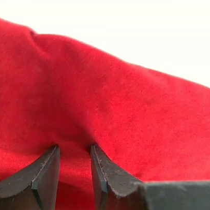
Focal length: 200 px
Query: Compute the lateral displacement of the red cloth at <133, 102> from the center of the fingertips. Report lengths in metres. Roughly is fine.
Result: right: 0.04 m
